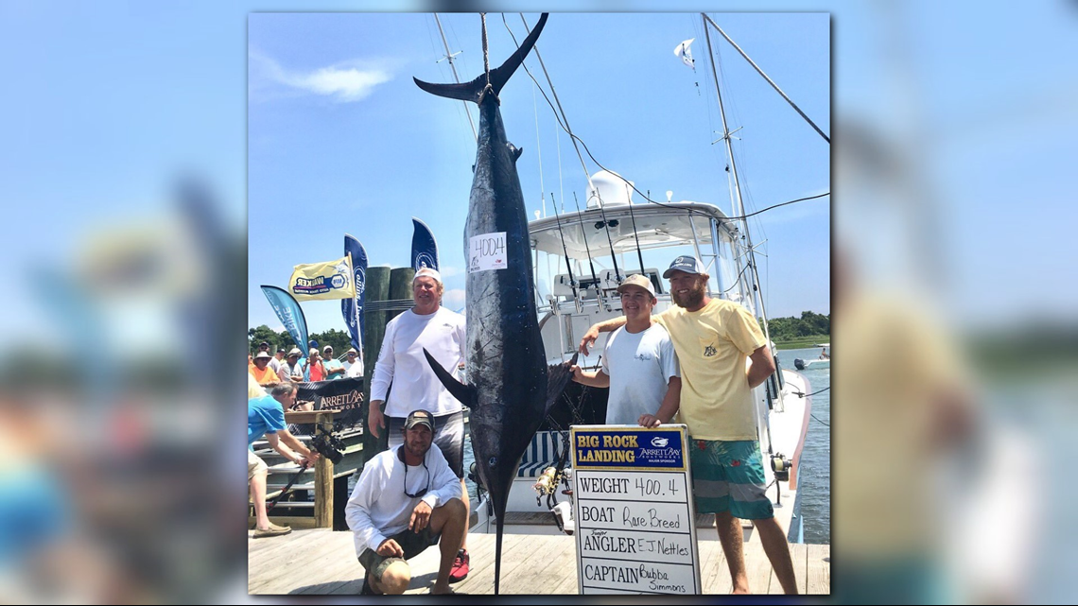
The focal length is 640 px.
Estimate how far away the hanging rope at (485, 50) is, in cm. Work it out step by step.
Endpoints: (483, 12), (488, 88)
Physical span: about 30.3 cm
Apparent span = sqrt((488 - 483)^2 + (88 - 12)^2) = 76 px
Distance = focal length * physical span / apparent span = 640 * 30.3 / 76 = 255.2 cm
